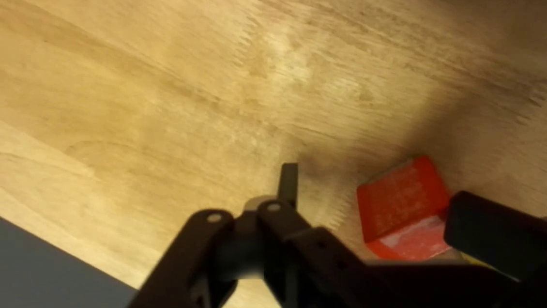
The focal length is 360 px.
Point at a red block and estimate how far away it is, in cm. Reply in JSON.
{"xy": [403, 200], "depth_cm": 15.9}
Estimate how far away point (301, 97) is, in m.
0.177
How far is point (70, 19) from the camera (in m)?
0.192
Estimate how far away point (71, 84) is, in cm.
20.4
